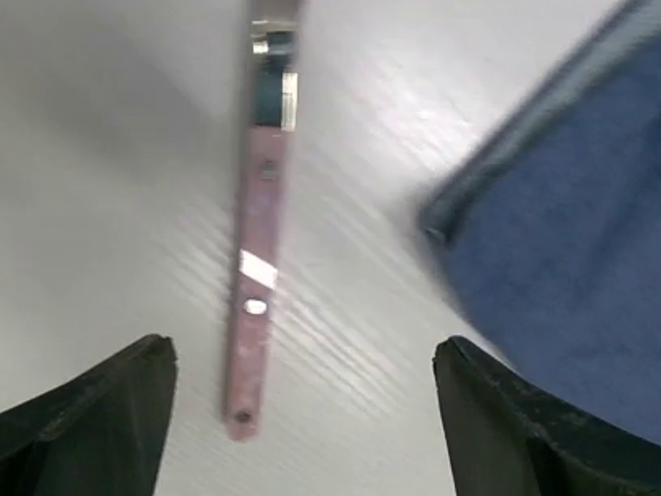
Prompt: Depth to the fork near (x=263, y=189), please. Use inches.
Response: 7.6 inches

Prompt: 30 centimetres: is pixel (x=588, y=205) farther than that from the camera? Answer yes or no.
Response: No

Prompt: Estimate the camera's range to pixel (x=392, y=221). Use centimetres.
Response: 21.3 centimetres

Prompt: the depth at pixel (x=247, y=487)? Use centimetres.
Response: 24.5 centimetres

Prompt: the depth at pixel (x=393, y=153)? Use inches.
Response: 8.0 inches

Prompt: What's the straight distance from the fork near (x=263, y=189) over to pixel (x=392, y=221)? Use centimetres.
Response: 4.6 centimetres

